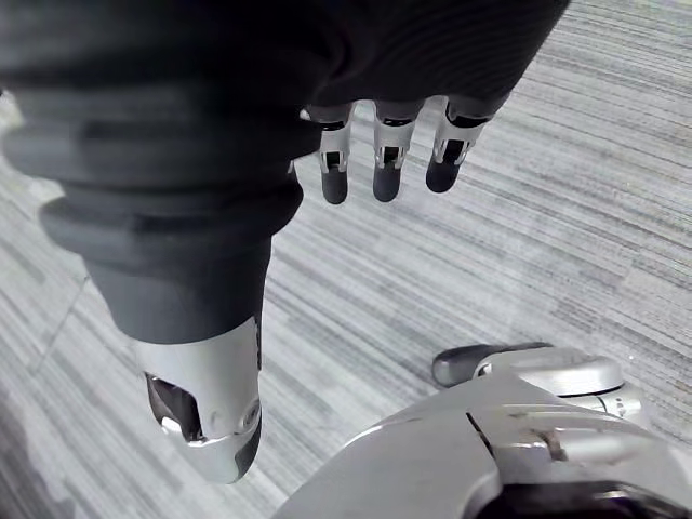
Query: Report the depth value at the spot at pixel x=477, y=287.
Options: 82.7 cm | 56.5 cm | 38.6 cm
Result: 56.5 cm
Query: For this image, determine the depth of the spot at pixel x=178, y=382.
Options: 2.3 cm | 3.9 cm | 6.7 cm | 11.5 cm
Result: 6.7 cm
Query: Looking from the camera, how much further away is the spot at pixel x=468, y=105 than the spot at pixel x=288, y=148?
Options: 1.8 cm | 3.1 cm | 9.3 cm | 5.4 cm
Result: 5.4 cm
